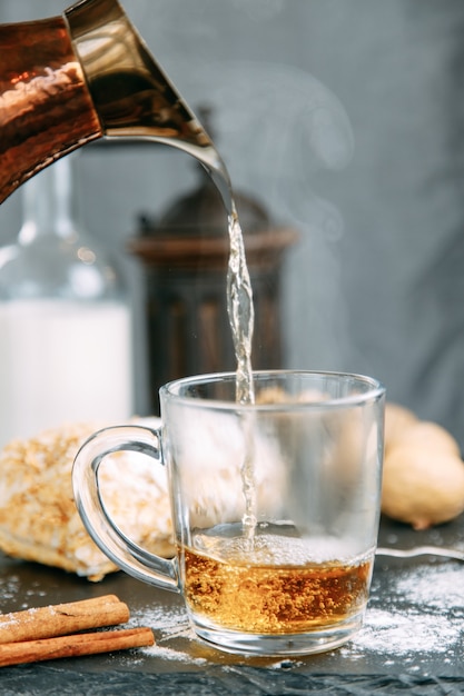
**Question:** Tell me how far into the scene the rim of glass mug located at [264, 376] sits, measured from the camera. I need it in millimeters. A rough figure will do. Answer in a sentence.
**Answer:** The estimated depth of the rim of glass mug located at [264, 376] from the camera is 663 millimeters.

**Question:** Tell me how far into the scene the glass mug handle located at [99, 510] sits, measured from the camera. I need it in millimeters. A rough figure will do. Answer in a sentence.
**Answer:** The estimated depth of the glass mug handle located at [99, 510] from the camera is 636 millimeters.

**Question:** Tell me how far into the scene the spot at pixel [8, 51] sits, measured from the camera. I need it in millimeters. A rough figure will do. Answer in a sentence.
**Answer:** The estimated depth of the spot at pixel [8, 51] from the camera is 634 millimeters.

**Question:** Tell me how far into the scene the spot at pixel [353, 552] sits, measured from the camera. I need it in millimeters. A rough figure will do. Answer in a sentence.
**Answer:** The estimated depth of the spot at pixel [353, 552] from the camera is 611 millimeters.

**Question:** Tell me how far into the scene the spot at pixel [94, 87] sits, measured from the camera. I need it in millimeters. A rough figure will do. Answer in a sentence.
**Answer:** The estimated depth of the spot at pixel [94, 87] from the camera is 634 millimeters.

